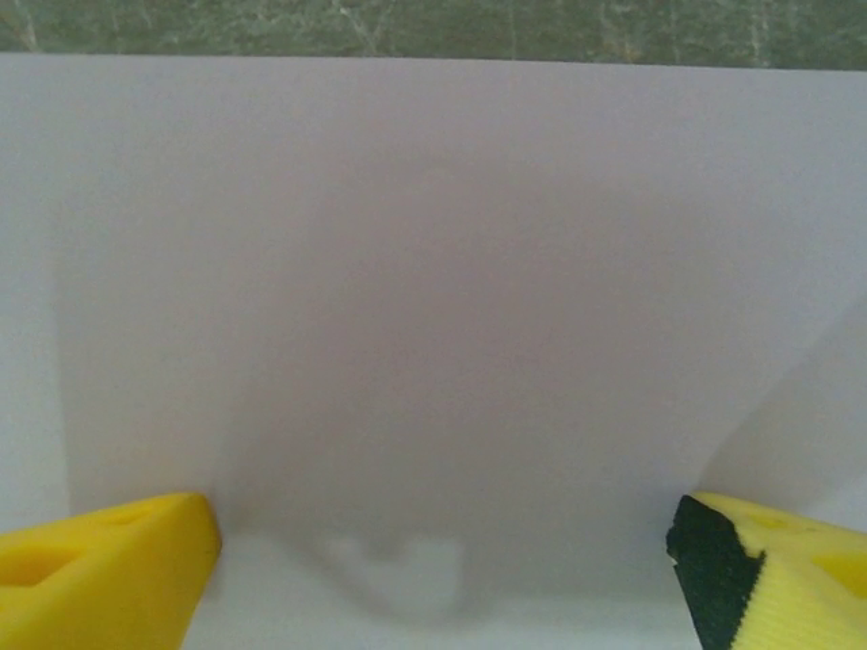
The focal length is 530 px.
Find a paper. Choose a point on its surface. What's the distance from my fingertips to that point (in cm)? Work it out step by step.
Where the fingertips would meet: pixel (433, 523), depth ≈ 9.4 cm
Paper: pixel (470, 305), depth ≈ 8.8 cm
Ahead = object depth - fingertip depth = 8.8 - 9.4 = -0.6 cm
Right of the fingertips ≈ 0.6 cm
Down from the fingertips ≈ -3.8 cm
Distance = sqrt(ahead^2 + right^2 + down^2) = sqrt((-0.6)^2 + 0.6^2 + (-3.8)^2) = 3.9 cm
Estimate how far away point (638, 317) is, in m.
0.088
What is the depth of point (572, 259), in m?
0.086
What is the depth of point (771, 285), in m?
0.086
